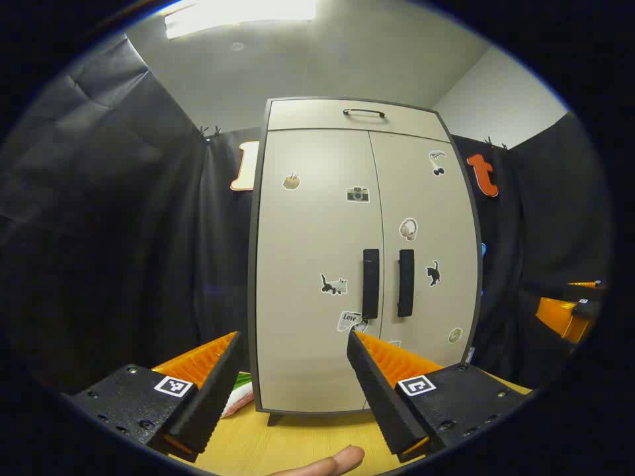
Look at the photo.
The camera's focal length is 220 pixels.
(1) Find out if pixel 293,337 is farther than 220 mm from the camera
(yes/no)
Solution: yes
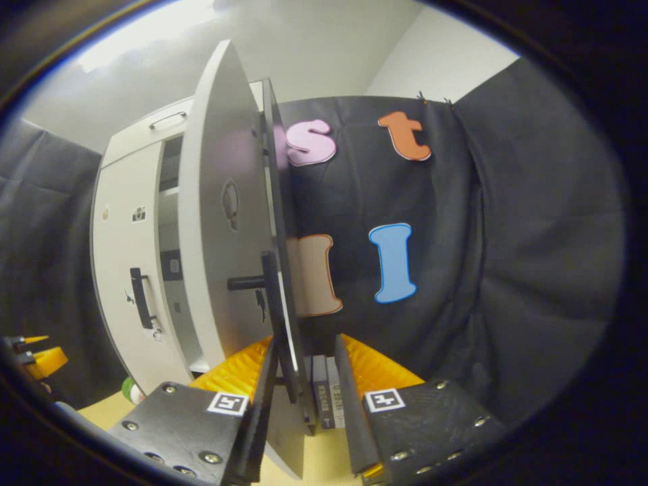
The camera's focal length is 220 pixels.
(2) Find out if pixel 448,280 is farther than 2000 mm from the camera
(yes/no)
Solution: no
